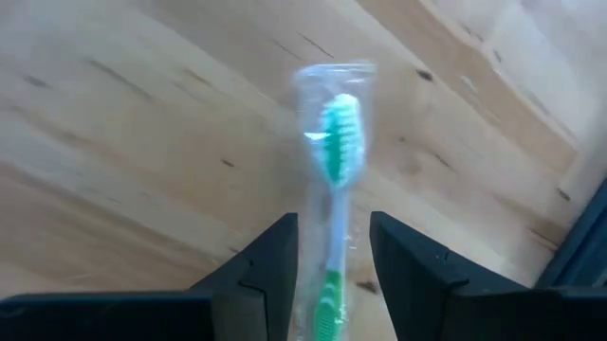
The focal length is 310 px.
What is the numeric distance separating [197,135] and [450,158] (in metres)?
0.09

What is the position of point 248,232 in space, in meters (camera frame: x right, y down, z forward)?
(-0.020, 0.020, 0.097)

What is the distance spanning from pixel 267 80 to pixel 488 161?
9.2 cm

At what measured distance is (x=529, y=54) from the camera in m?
0.12

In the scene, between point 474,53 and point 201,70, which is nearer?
point 201,70

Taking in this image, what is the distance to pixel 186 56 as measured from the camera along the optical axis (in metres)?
0.08

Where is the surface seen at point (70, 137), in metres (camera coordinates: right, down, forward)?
(-0.063, -0.008, 0.079)

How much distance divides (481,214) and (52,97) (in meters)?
0.15

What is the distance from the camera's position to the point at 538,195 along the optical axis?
0.13m

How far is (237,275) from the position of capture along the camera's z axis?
0.06 meters

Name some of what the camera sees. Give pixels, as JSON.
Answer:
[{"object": "green toothbrush", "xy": [336, 180]}]

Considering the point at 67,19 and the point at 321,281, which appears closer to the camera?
the point at 67,19

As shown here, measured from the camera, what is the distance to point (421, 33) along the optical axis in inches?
4.02

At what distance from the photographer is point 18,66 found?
0.241 feet

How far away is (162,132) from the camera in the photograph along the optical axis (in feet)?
0.28

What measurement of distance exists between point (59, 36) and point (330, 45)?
7.1cm

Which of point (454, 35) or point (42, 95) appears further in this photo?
point (454, 35)

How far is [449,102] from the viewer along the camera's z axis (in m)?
0.11
